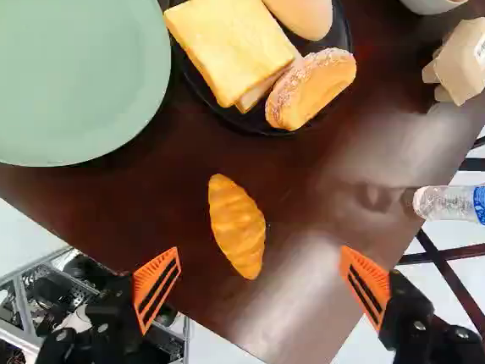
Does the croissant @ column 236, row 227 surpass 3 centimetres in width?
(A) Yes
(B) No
A
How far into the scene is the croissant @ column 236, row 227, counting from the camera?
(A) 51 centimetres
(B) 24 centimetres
B
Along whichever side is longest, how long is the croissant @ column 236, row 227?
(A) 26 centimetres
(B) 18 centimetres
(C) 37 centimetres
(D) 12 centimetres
D
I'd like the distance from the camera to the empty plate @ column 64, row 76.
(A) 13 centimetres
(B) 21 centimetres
B
